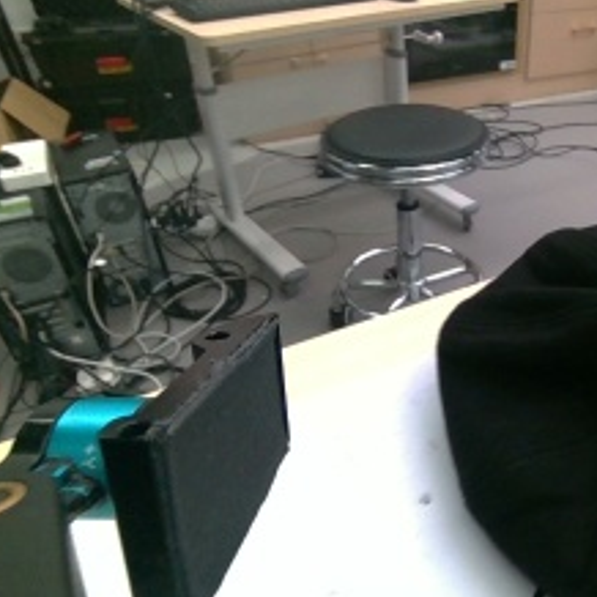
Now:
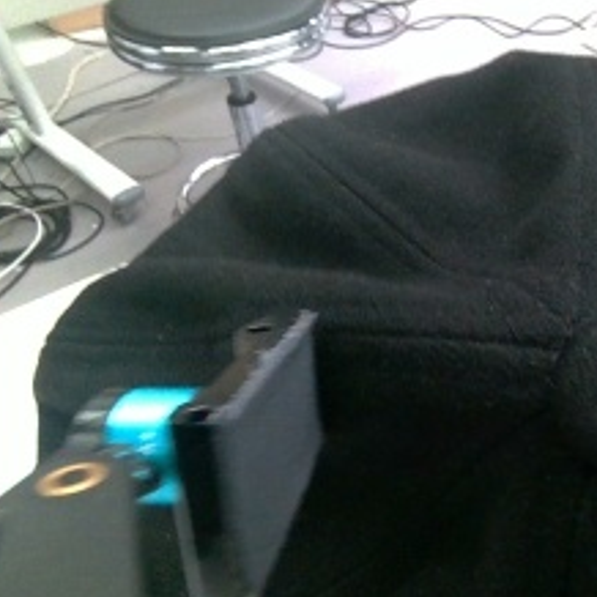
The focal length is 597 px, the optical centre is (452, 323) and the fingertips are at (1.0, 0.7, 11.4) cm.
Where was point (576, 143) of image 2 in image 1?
out of view
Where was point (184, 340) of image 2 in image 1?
[530, 322]
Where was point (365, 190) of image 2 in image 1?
out of view
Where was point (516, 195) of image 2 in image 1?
out of view
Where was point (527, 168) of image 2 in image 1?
out of view
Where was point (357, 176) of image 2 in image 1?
out of view
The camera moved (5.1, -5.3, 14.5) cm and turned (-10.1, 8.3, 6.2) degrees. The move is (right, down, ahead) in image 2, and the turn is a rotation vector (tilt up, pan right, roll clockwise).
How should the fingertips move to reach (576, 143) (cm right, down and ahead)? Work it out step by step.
Match in image 1: out of view, so can't triangulate
Estimated depth ≈ 13.5 cm
Right of the camera = (x - centre x) * depth / focal length = (576 - 452) * 13.5 / 597 = 2.8 cm
Down from the camera = (y - centre y) * depth / focal length = (143 - 323) * 13.5 / 597 = -4.1 cm
From the fingertips = (right, down, depth) - fingertips = (2.8, -4.1, 13.5) - (1.0, 0.7, 11.4) = (1.8, -4.8, 2.1) cm
Would closing now pinch that exact spot? no
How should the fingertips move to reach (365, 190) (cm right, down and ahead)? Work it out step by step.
Match in image 1: out of view, so can't triangulate
Estimated depth ≈ 13.8 cm
Right of the camera = (x - centre x) * depth / focal length = (365 - 452) * 13.8 / 597 = -2.0 cm
Down from the camera = (y - centre y) * depth / focal length = (190 - 323) * 13.8 / 597 = -3.1 cm
From the fingertips = (right, down, depth) - fingertips = (-2.0, -3.1, 13.8) - (1.0, 0.7, 11.4) = (-3.0, -3.8, 2.4) cm
Would closing now pinch that exact spot? no
